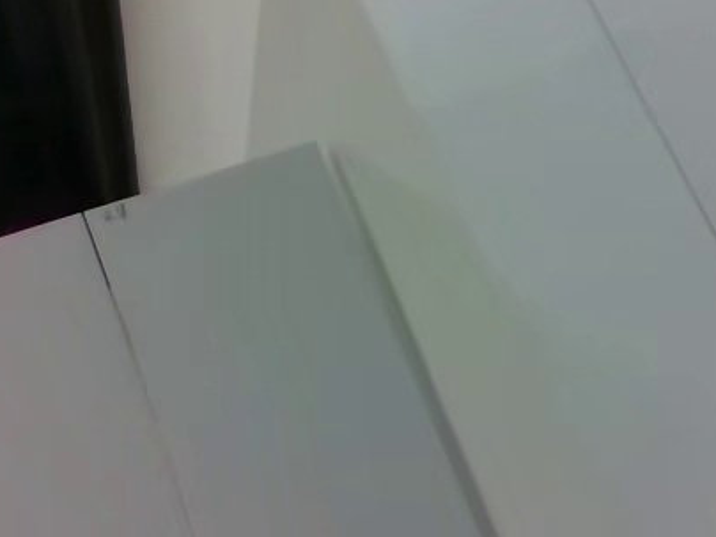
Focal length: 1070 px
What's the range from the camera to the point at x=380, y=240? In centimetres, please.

137.9 centimetres

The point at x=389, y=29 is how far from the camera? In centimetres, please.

112.0 centimetres

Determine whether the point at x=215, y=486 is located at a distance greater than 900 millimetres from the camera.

yes

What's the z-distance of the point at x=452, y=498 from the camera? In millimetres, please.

1335 millimetres

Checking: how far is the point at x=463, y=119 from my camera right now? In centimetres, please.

101.0 centimetres

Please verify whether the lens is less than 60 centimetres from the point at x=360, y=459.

no

